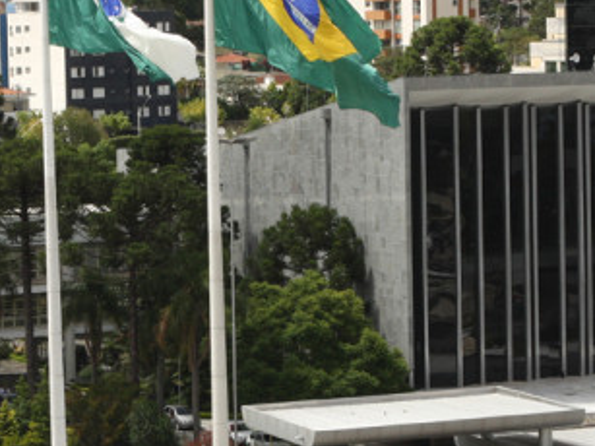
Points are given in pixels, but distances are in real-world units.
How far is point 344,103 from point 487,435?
50604 millimetres

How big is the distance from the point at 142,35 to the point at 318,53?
487 cm

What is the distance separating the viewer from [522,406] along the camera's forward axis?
79.0 metres

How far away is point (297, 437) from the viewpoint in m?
75.0

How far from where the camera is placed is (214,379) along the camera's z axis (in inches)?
1176

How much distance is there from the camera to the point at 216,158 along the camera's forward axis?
30508mm

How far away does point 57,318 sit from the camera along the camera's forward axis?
40.6m

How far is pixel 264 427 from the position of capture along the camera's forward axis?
7705 centimetres

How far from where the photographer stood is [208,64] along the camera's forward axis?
32706 millimetres

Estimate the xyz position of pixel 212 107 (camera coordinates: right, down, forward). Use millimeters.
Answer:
(-1261, -1705, 29462)

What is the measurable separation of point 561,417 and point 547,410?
59cm

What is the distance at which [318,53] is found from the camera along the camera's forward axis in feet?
101

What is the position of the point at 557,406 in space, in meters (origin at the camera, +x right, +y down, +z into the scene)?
(10.07, 7.11, 78.19)

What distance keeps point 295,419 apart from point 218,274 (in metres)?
47.4

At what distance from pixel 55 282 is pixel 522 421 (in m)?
40.0

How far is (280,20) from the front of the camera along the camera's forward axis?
3059 centimetres

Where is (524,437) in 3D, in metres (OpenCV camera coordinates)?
(9.02, 8.53, 80.17)
